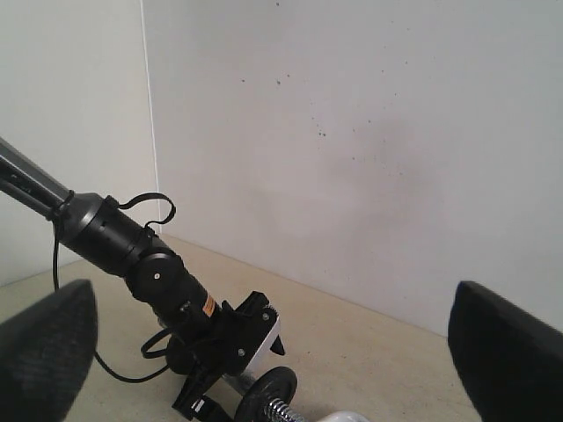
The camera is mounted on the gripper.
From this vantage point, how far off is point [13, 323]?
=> About 9.0 centimeters.
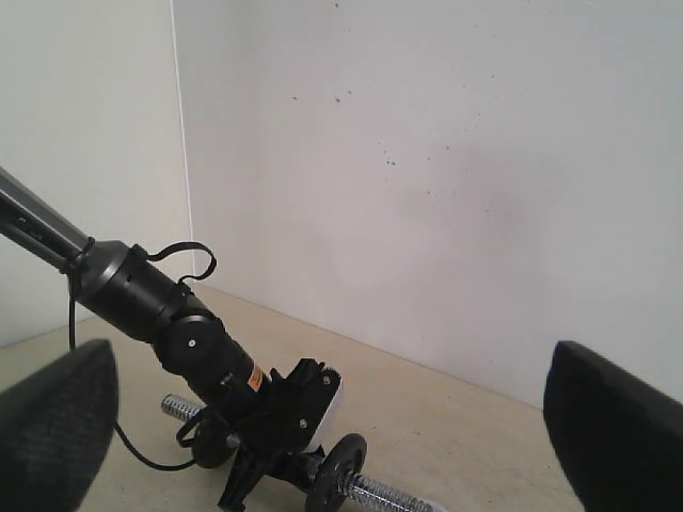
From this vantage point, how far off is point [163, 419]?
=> About 70.6 centimeters.
